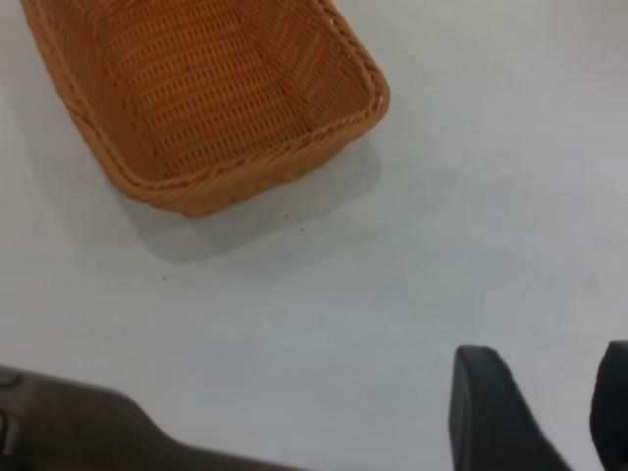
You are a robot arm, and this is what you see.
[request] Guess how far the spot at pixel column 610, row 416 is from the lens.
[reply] Roughly 12.1 cm.
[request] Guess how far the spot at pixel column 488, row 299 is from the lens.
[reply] Roughly 44.3 cm.
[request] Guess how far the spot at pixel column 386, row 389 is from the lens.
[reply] Roughly 41.2 cm.
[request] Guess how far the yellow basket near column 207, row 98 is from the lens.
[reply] Roughly 50.0 cm.
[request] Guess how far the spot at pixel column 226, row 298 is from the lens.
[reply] Roughly 43.5 cm.
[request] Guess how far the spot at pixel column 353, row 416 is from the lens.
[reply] Roughly 40.3 cm.
